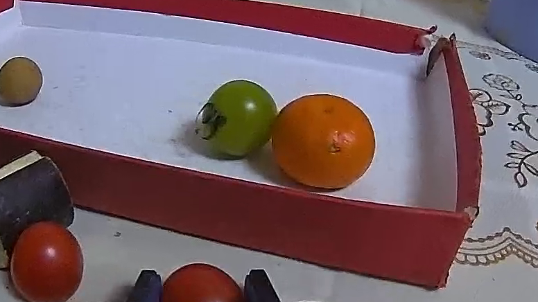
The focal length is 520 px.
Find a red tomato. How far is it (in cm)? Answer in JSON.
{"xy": [47, 260], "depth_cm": 15.8}
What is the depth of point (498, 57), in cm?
37.6
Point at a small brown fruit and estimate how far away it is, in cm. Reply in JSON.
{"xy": [20, 75], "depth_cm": 26.9}
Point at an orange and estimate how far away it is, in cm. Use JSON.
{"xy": [324, 144], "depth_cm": 20.6}
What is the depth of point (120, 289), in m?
0.175
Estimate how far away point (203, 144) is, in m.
0.250
